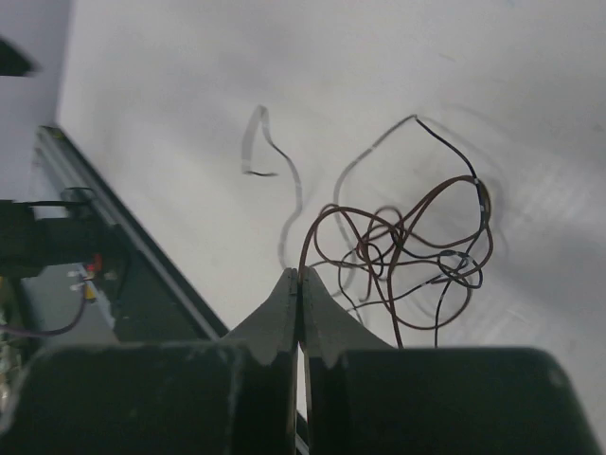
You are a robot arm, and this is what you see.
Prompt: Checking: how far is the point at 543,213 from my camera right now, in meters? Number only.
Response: 0.179

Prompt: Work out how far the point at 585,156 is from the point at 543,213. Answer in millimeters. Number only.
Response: 30

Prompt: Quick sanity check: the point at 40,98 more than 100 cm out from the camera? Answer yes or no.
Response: no

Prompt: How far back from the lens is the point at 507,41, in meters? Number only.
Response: 0.187

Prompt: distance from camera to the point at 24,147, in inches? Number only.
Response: 26.3

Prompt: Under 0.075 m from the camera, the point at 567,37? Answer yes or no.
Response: no

